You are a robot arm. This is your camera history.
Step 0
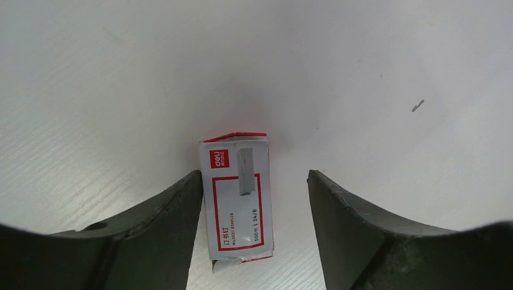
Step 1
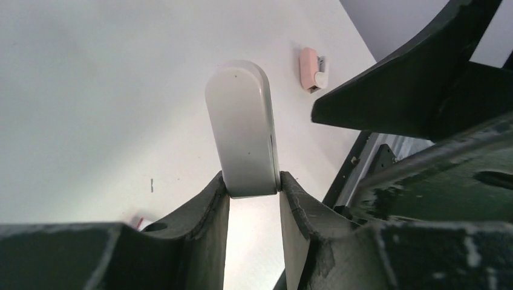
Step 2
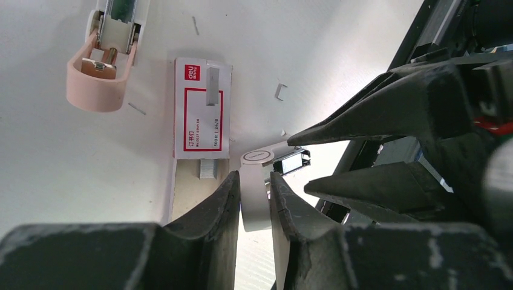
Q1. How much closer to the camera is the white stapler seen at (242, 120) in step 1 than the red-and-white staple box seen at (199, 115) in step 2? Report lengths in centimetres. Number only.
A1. 7.5

